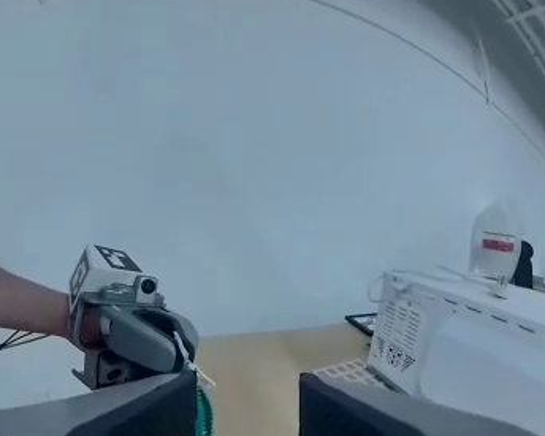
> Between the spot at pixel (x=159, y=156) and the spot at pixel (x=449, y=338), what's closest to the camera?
spot at pixel (x=449, y=338)
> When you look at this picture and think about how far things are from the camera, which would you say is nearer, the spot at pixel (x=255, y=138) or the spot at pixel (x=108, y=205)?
spot at pixel (x=108, y=205)
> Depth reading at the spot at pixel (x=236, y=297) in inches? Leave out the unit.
32.0
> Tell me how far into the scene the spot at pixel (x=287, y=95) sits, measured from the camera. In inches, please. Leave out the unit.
34.7
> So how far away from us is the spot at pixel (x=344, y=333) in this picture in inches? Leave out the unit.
29.0
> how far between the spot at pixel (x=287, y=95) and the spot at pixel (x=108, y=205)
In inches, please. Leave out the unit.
29.3
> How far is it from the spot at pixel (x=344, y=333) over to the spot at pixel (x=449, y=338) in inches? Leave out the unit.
18.2
